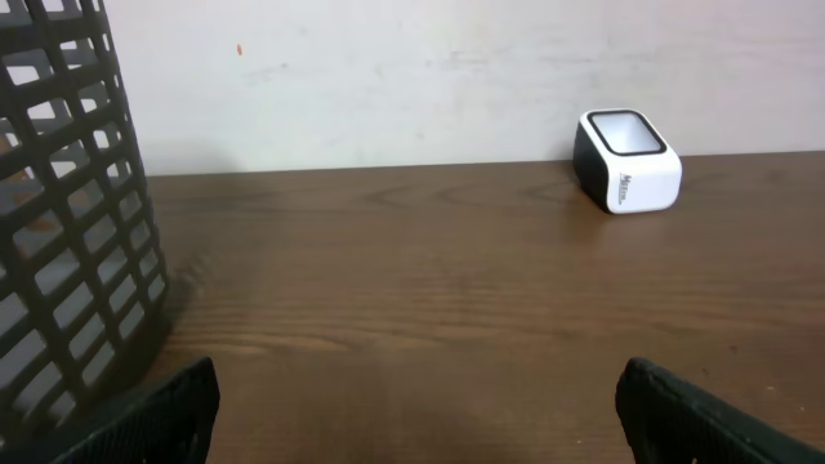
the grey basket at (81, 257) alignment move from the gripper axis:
18 cm to the left, then 4 cm down
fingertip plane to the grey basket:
12 cm
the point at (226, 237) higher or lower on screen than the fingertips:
higher
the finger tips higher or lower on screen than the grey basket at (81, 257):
lower
